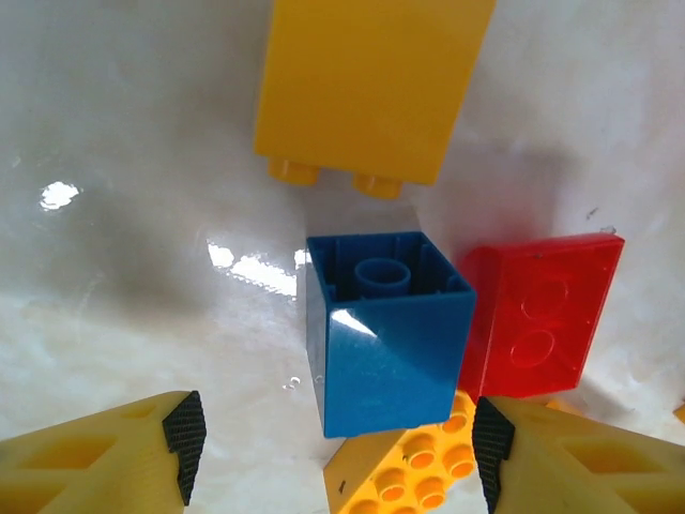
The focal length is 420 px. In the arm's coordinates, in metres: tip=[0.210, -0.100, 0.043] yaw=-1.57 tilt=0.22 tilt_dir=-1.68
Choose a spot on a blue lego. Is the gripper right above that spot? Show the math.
Blue lego: pixel (385, 332)
Where the gripper would land: (338, 410)
Error right in the image ≈ 0.009 m
Error up in the image ≈ 0.020 m
Image right, in the arm's axes = (cos(yaw), sin(yaw)) = (cos(-1.57), sin(-1.57)) = (0.001, -1.000)
Image up, in the arm's axes = (-sin(yaw), cos(yaw)) = (1.000, 0.001)
Move = error right × image right + error up × image up = 0.009 × (0.001, -1.000) + 0.020 × (1.000, 0.001) = (0.020, -0.009) m
New position = tip + move = (0.210, -0.100) + (0.020, -0.009) = (0.230, -0.109) m
Distance to move = √(0.020² + (-0.009)²) = 0.022 m
Lined up (within 0.02 m)? 0.022 ≥ 0.02, so no
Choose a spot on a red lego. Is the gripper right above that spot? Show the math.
Red lego: pixel (541, 316)
Where the gripper would land: (338, 410)
Error right in the image ≈ 0.054 m
Error up in the image ≈ 0.012 m
Image right, in the arm's axes = (cos(yaw), sin(yaw)) = (cos(-1.57), sin(-1.57)) = (0.001, -1.000)
Image up, in the arm's axes = (-sin(yaw), cos(yaw)) = (1.000, 0.001)
Move = error right × image right + error up × image up = 0.054 × (0.001, -1.000) + 0.012 × (1.000, 0.001) = (0.012, -0.054) m
New position = tip + move = (0.210, -0.100) + (0.012, -0.054) = (0.222, -0.154) m
Distance to move = √(0.012² + (-0.054)²) = 0.055 m
Lined up (within 0.02 m)? 0.055 ≥ 0.02, so no
